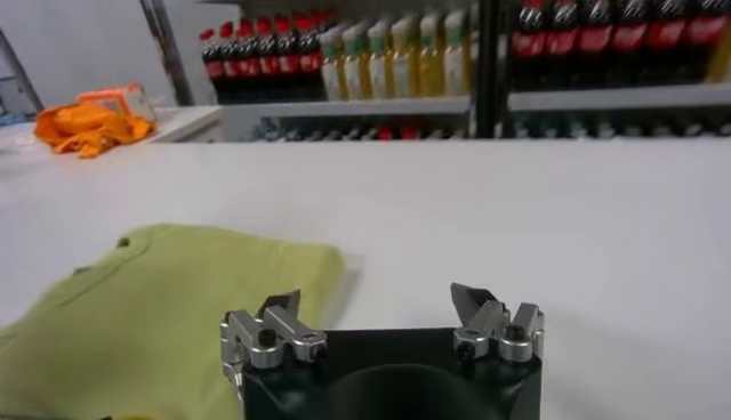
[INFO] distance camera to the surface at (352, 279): 392 millimetres
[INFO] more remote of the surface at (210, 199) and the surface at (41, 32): The surface at (41, 32)
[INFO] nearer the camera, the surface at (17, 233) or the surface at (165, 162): The surface at (17, 233)
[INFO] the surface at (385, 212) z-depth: 499 millimetres
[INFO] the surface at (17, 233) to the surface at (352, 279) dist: 510 millimetres
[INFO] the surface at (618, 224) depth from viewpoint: 435 millimetres
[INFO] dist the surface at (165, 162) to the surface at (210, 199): 229 millimetres
